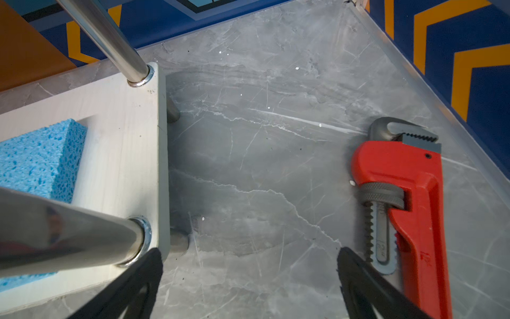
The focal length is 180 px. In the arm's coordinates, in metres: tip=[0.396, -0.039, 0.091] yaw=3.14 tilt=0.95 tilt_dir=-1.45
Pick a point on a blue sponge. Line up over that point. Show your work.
Blue sponge: at (39, 156)
Where the gripper would land: (265, 257)
Gap right in the image ≈ -0.183 m
Gap up in the image ≈ 0.070 m
Image right, in the arm's axes = (cos(yaw), sin(yaw)) = (cos(3.14), sin(3.14)) = (-1.000, 0.002)
Image up, in the arm's axes = (-sin(yaw), cos(yaw)) = (-0.002, -1.000)
Move = gap right × image right + gap up × image up = -0.183 × (-1.000, 0.002) + 0.070 × (-0.002, -1.000) = (0.183, -0.070) m
Target = tip + move = (0.396, -0.039) + (0.183, -0.070) = (0.579, -0.109) m
Distance to move = √(0.183² + (-0.070)²) = 0.196 m
Lined up before the move (within 0.02 m)? 0.196 ≥ 0.02, so no
